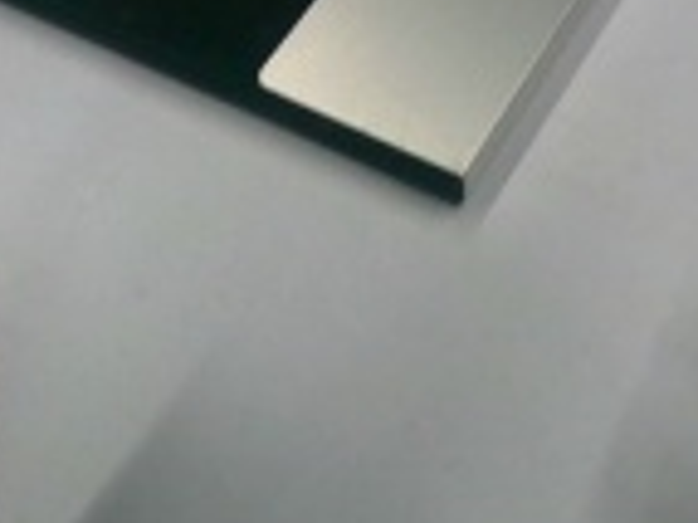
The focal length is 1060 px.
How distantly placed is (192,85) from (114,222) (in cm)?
2.2

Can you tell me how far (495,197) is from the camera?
130mm

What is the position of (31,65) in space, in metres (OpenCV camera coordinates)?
(-0.043, -0.026, 0.144)

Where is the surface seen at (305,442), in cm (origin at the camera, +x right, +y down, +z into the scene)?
(-0.5, 2.0, 11.4)

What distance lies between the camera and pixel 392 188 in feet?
0.432

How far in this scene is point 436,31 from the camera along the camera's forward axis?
0.143 metres

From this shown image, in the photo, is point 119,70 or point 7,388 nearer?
point 7,388

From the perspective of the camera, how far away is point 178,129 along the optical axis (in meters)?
0.137

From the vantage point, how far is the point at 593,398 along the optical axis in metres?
0.116

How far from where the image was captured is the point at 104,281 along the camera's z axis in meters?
0.126

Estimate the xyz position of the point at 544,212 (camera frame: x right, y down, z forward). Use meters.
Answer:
(0.023, -0.006, 0.129)

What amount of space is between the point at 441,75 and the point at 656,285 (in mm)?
38

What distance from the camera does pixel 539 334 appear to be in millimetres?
120

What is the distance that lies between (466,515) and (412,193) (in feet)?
0.134

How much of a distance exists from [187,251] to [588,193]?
0.159ft

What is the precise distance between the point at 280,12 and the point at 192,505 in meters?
0.068

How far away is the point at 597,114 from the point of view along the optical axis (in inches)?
5.36

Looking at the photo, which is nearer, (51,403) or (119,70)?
(51,403)

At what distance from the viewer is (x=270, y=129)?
13.7cm
